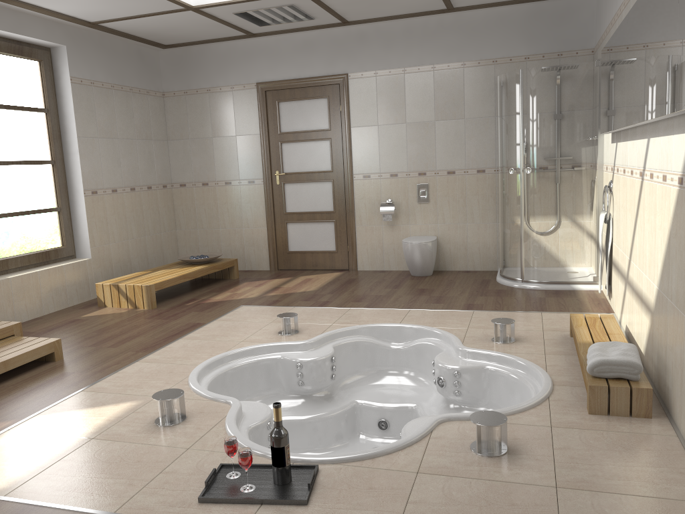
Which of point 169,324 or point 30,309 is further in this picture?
point 30,309

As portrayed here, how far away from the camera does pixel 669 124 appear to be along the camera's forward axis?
2.63 meters

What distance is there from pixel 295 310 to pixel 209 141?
2.92 metres

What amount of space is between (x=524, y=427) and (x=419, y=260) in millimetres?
3434

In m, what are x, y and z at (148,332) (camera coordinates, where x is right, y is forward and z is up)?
(-1.47, 4.49, -0.57)

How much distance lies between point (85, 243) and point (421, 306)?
11.0 feet

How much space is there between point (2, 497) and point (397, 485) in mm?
1492

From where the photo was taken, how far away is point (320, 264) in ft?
22.3

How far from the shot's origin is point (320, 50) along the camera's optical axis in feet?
20.9

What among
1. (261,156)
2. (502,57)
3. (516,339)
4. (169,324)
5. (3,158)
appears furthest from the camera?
(261,156)

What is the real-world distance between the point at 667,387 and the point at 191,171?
568cm

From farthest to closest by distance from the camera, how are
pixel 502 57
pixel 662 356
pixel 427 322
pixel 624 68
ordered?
pixel 502 57, pixel 427 322, pixel 624 68, pixel 662 356

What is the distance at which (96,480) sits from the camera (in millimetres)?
2334

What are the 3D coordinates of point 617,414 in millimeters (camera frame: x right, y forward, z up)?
(1228, 2654, -705)

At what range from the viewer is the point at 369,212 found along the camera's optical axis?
650cm

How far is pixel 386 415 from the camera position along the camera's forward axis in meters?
3.91

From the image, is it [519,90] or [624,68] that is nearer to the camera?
[624,68]

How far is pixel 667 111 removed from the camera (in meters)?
2.29

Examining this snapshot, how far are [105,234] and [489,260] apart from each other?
396 cm

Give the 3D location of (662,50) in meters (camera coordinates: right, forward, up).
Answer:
(1.28, 2.37, 0.83)

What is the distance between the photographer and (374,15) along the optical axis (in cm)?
581

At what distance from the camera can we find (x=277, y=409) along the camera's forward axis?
2186mm

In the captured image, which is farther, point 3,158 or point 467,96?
point 467,96
